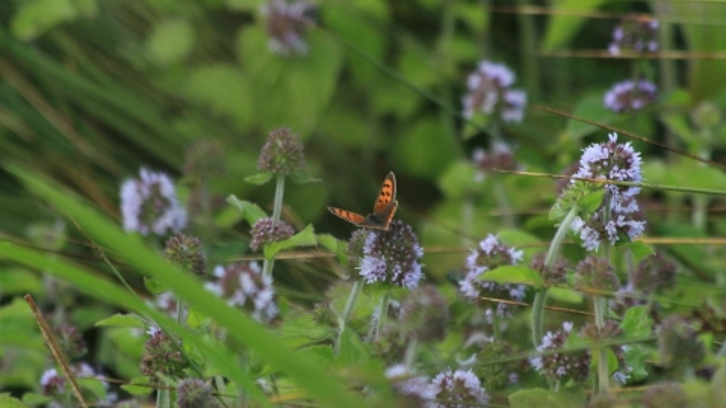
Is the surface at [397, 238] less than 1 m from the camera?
Yes.
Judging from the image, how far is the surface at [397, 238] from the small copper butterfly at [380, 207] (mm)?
My estimate is 20 mm.
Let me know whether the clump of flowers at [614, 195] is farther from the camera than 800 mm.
No.
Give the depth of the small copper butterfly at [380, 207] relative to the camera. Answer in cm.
49.3 cm.
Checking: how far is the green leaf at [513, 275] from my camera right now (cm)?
Depth: 45.1 cm.
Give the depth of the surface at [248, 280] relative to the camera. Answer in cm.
About 47.5 cm.
